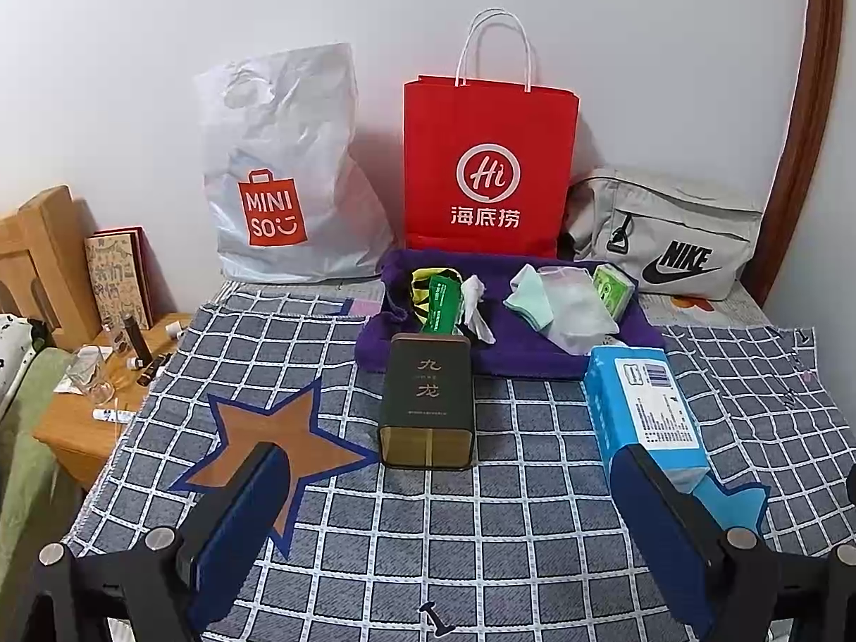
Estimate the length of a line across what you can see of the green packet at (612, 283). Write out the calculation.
Physical span ≈ 6.0 cm
Edges: (602, 265), (626, 306)
Span in the image = √((626 - 602)² + (306 - 265)²) = 48 px
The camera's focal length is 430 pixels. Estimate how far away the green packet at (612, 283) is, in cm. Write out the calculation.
Distance = focal length · physical span / span in the image = 430 · 6.0 / 48 = 53.8 cm
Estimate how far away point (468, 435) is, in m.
0.348
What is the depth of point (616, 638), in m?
0.254
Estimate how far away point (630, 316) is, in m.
0.547
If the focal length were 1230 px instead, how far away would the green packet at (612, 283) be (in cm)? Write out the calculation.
Distance = focal length · physical span / span in the image = 1230 · 6.0 / 48 = 153.8 cm
